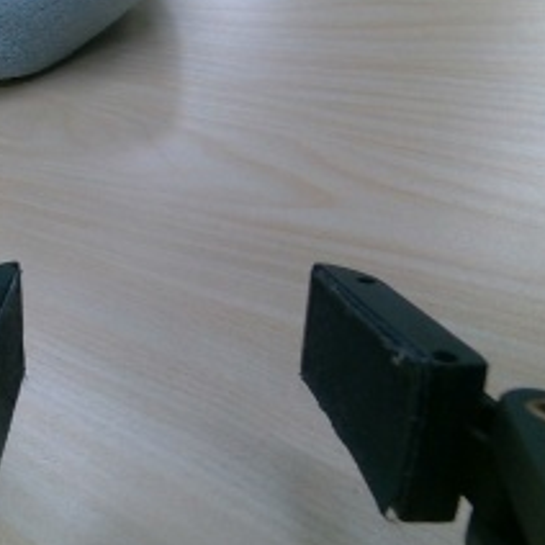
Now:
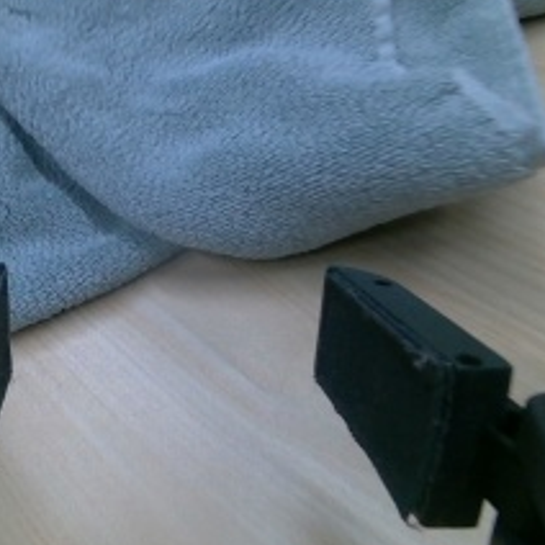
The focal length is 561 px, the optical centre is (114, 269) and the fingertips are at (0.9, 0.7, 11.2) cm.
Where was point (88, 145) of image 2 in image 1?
out of view
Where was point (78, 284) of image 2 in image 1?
out of view
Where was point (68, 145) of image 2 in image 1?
out of view
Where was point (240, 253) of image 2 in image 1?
[0, 73]
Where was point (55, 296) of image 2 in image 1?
out of view
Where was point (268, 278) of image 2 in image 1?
[25, 92]
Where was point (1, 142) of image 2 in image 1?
out of view
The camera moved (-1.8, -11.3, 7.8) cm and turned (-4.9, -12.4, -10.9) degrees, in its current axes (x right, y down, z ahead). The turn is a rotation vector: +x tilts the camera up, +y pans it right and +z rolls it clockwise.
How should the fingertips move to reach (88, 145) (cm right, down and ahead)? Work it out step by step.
In image 1: out of view, so can't triangulate
Depth by eye ≈ 19.4 cm
Right of the camera = (x − centre x) × depth ÷ focal length = (88 − 114) × 19.4 ÷ 561 = -0.9 cm
Down from the camera = (y − centre y) × depth ÷ focal length = (145 − 269) × 19.4 ÷ 561 = -4.3 cm
Offset = (right, down, depth) − fingertips = (-0.9, -4.3, 19.4) − (0.9, 0.7, 11.2) = (-1.8, -5.0, 8.2) cm
Is that point where the fingertips would close? no
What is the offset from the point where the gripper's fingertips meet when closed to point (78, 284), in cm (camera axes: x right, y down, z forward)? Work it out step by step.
In image 1: out of view, so can't triangulate
Depth by eye ≈ 19.2 cm
Right of the camera = (x − centre x) × depth ÷ focal length = (78 − 114) × 19.2 ÷ 561 = -1.2 cm
Down from the camera = (y − centre y) × depth ÷ focal length = (284 − 269) × 19.2 ÷ 561 = 0.5 cm
Offset = (right, down, depth) − fingertips = (-1.2, 0.5, 19.2) − (0.9, 0.7, 11.2) = (-2.1, -0.2, 8.0) cm
Is that point where the fingertips would close? no
